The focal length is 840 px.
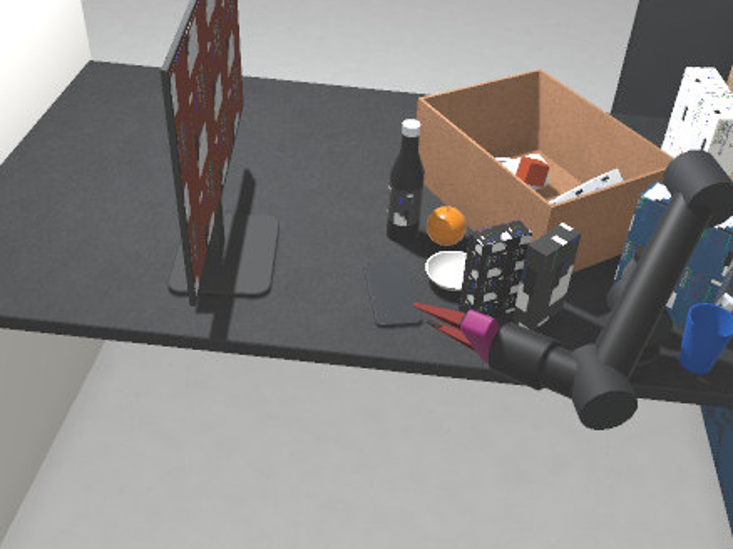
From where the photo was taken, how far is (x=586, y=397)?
1.020 meters

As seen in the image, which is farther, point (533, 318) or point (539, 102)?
point (539, 102)

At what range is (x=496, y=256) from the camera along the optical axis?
1.291 metres

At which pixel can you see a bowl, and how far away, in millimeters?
(447,270), 1465 millimeters

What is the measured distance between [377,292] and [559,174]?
54.6cm

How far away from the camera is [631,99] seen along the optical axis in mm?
2560

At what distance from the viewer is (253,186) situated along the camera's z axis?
5.393 ft

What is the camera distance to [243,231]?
151.6 cm

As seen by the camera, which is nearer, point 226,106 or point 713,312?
point 713,312

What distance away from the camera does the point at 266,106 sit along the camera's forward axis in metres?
1.889

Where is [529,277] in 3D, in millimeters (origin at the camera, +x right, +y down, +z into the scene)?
(255, 4, 1300)

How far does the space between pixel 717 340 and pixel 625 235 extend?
314 mm

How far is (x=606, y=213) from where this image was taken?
56.10 inches

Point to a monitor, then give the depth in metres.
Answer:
(208, 141), 1.224 metres

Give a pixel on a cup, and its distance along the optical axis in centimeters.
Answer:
(705, 345), 125.3 centimeters

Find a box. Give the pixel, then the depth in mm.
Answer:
(546, 277), 1289 mm

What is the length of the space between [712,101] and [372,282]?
67.1 cm

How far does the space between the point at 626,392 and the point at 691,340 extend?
1.034 ft

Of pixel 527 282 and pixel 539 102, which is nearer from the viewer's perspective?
pixel 527 282

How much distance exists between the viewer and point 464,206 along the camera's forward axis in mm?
1566

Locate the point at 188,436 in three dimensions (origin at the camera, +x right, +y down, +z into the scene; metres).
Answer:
(-0.438, 0.397, 2.083)
